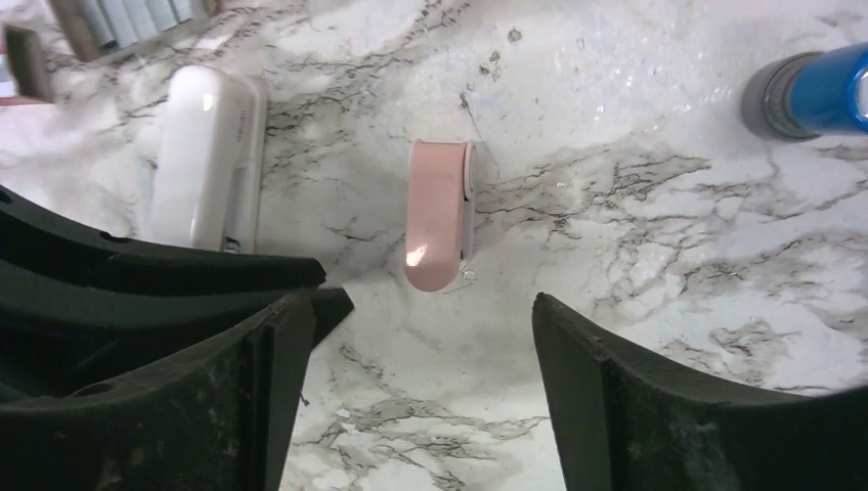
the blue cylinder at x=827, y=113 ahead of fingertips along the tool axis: 4 centimetres
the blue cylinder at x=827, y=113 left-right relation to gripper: right
